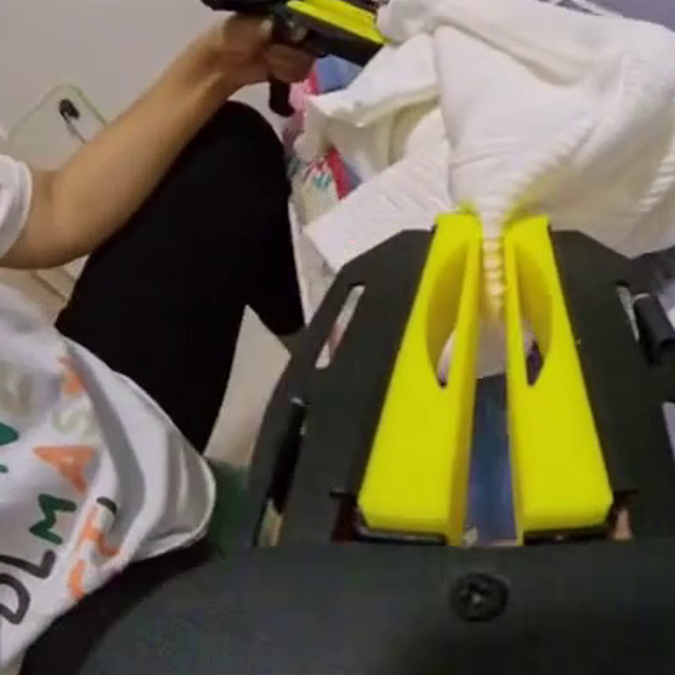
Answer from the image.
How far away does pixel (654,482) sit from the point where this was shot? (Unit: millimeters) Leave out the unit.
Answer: 58
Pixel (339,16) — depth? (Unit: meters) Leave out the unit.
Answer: 0.303
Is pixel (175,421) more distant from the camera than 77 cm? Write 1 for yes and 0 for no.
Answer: 0
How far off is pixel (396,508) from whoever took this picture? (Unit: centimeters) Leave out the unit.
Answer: 6.8
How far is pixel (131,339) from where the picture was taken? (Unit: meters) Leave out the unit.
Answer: 0.517
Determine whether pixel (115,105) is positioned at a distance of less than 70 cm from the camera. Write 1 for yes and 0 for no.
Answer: 0
